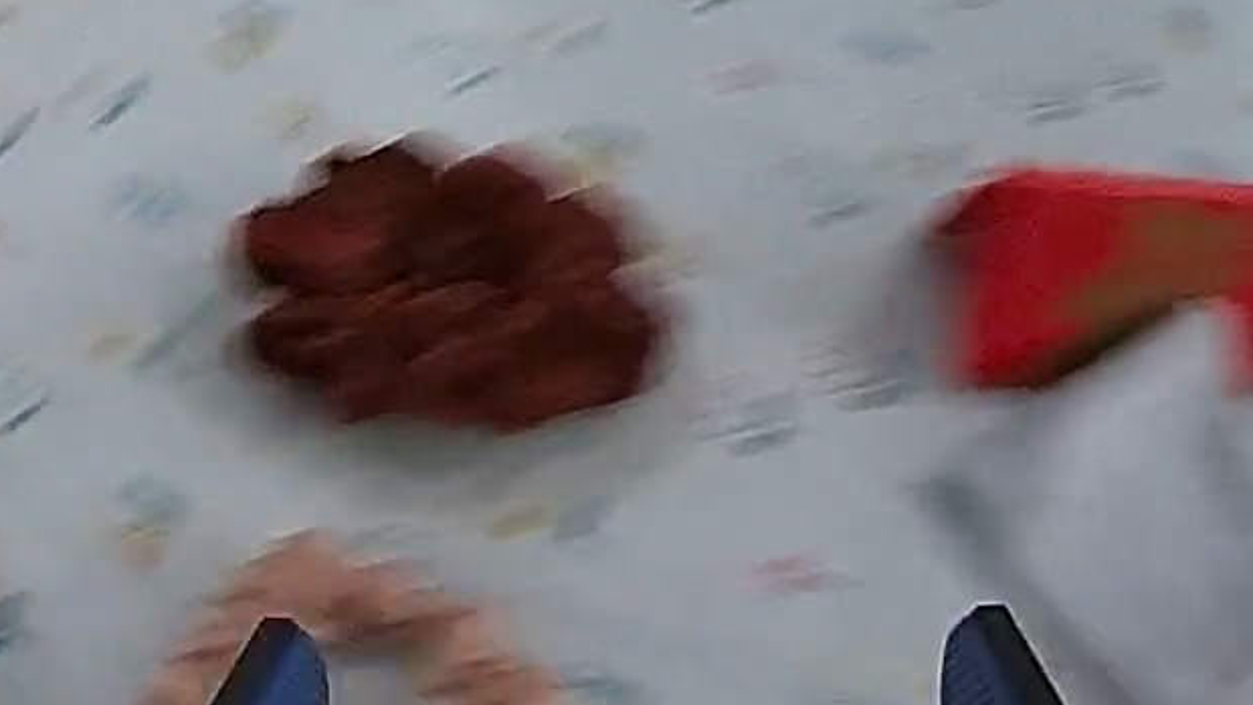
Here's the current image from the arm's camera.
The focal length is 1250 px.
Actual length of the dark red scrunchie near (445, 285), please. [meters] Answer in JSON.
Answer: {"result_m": 0.085}
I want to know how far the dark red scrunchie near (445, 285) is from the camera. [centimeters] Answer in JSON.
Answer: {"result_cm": 25.5}
